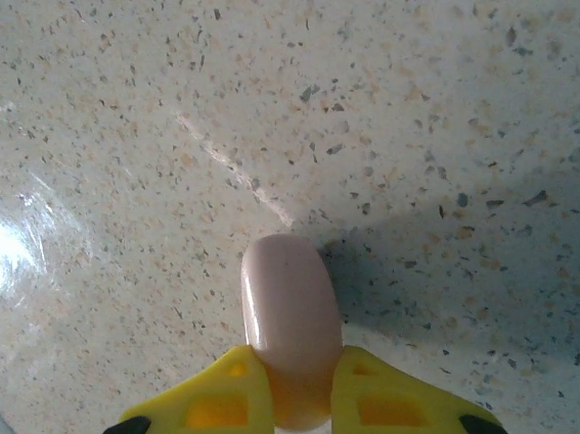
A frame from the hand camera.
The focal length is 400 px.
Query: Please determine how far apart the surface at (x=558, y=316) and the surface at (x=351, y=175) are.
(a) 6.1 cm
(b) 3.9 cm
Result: a
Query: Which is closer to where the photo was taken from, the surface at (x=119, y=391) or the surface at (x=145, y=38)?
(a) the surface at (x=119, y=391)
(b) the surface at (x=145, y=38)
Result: b
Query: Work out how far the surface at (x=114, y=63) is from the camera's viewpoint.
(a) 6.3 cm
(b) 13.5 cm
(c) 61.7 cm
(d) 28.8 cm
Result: b
